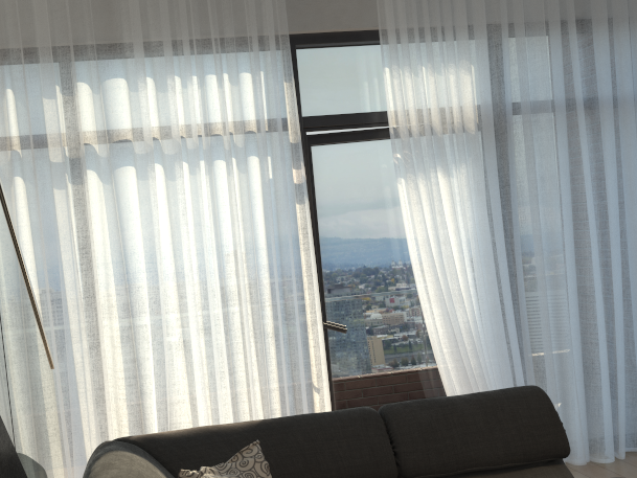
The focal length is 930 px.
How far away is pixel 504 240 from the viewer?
197 inches

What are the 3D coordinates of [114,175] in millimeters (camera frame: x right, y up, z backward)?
(-1038, 323, -4740)

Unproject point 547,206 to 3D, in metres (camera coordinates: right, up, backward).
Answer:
(1.25, 0.17, -5.09)

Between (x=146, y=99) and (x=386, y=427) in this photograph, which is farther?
(x=146, y=99)

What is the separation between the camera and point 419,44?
4.94 meters

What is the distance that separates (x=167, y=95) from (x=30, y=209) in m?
0.88

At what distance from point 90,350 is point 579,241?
2704 millimetres

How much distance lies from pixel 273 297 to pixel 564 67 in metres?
2.06

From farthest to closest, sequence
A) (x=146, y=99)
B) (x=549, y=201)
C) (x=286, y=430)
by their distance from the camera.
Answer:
1. (x=549, y=201)
2. (x=146, y=99)
3. (x=286, y=430)

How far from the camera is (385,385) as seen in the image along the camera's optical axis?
17.5 feet

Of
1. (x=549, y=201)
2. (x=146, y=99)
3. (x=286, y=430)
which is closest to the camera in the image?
(x=286, y=430)

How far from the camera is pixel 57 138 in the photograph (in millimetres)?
4572

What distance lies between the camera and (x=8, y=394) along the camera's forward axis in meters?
2.16

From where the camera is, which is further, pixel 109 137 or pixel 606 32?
pixel 606 32

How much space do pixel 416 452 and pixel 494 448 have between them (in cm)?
28

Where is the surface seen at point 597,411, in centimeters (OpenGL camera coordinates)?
(155, -96, -510)

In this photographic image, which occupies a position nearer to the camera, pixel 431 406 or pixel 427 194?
pixel 431 406

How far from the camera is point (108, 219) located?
463 centimetres

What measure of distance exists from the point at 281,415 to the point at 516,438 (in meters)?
1.76

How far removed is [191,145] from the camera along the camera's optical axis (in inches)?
186

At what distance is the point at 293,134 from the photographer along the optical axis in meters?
4.82

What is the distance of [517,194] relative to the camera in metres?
5.06

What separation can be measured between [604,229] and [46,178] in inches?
119
